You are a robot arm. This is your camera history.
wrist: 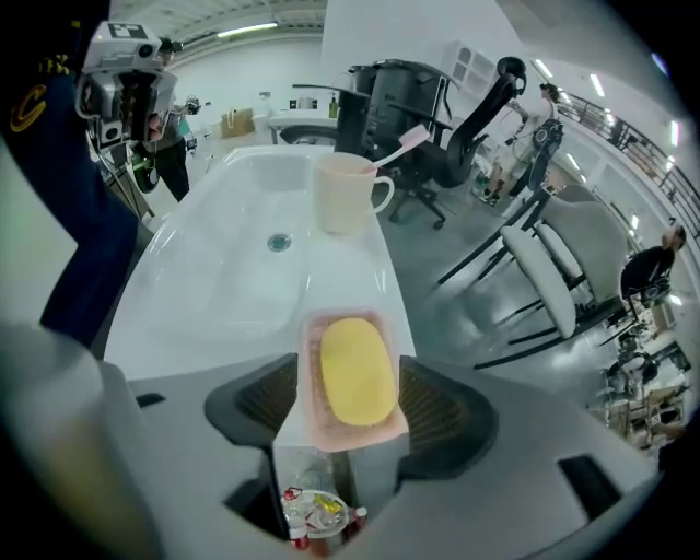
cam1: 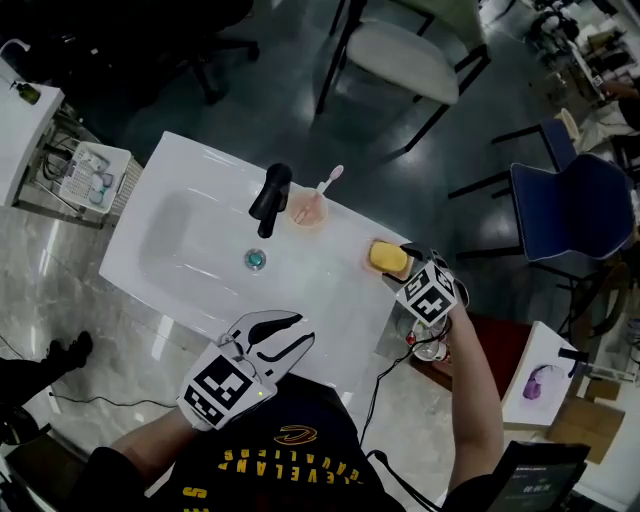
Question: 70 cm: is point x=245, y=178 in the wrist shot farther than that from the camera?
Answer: No.

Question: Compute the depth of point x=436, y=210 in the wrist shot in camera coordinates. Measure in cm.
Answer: 106.9 cm.

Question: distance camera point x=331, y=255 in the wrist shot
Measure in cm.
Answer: 22.0 cm.

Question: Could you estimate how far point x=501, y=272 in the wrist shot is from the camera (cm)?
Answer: 96.7 cm.

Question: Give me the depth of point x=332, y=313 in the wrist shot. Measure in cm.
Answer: 16.7 cm.

